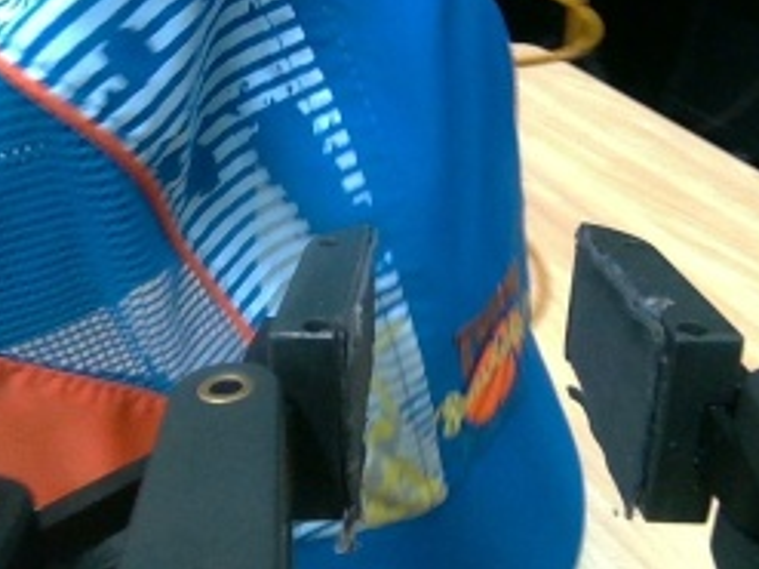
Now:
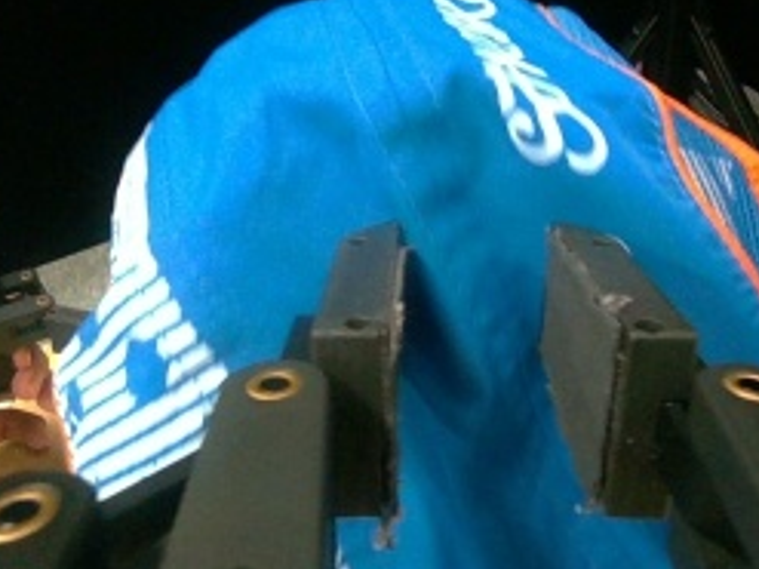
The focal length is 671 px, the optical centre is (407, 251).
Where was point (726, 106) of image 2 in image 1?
hidden
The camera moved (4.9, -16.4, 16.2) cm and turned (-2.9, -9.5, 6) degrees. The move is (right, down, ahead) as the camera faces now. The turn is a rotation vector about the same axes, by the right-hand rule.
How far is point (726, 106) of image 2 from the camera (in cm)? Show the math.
In image 1: hidden, so can't triangulate
Depth ≈ 133.7 cm
